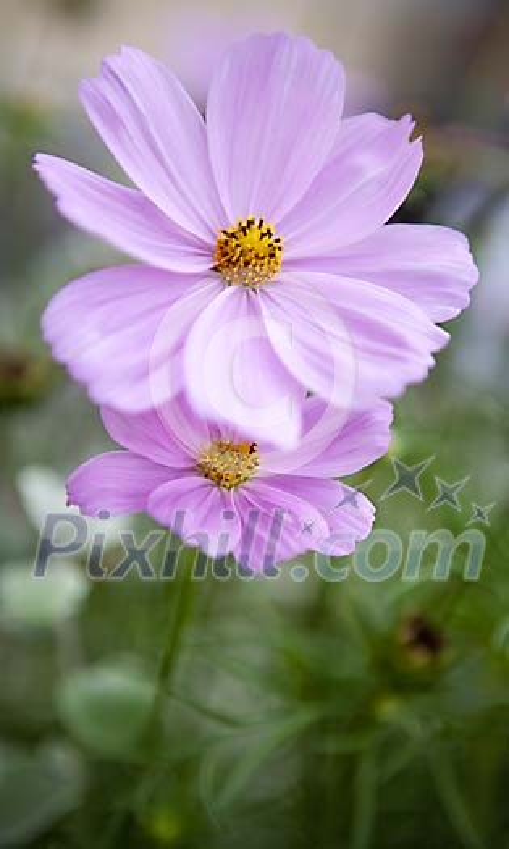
> Where along the depth axis is the pink cosmos flower at 249,244, counting from the camera?
a: 85.4 cm b: 29.0 cm c: 146.5 cm d: 49.8 cm
b: 29.0 cm
> In this photo, does the pink petal at 155,138 lie less than 43 cm from the point the shot was taken from?
a: No b: Yes
b: Yes
> Is the yellow flower center at 248,253 nearer than 10 cm to the camera or not?
a: No b: Yes
a: No
> Between the leaf at 107,707 and the green stem at 176,626, what's closest to the camera?
a: the green stem b: the leaf
a: the green stem
> At what distance from the camera does the point at 259,118 appear?
a: 15.2 cm b: 29.1 cm c: 8.0 cm
b: 29.1 cm
> Say the depth of the point at 244,211.
a: 15.0 cm b: 7.5 cm c: 29.8 cm d: 59.3 cm
c: 29.8 cm
